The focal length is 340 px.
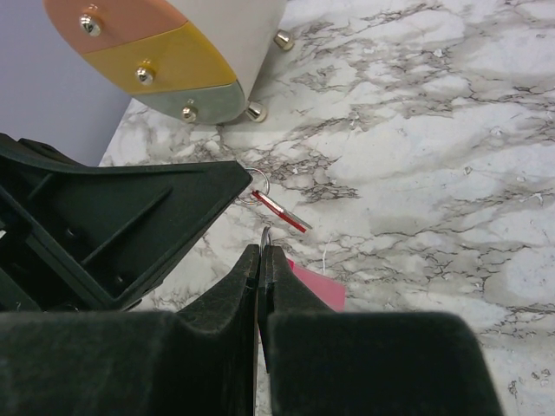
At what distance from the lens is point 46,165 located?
0.474 feet

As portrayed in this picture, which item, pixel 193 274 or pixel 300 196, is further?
pixel 193 274

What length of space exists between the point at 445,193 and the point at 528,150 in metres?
0.076

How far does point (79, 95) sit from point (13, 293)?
66.4 centimetres

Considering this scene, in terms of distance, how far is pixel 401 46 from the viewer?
15.95 inches

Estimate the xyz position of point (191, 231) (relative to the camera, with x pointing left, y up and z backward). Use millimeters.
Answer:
(39, -10, -152)

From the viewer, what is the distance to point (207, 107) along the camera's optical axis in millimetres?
458

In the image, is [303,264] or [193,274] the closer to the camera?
[303,264]

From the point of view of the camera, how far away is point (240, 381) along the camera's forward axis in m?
0.061

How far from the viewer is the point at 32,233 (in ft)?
0.458

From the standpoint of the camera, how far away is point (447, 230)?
301mm

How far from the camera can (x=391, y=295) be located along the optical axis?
30.5cm

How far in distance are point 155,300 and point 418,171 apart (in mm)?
359

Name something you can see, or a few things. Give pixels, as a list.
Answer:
- keyring [315, 284]

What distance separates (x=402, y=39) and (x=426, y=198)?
214mm

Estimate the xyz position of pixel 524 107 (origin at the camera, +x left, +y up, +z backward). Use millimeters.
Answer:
(-224, 94, -308)

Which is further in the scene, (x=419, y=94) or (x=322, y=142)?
(x=322, y=142)

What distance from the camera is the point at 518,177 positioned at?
28.9cm
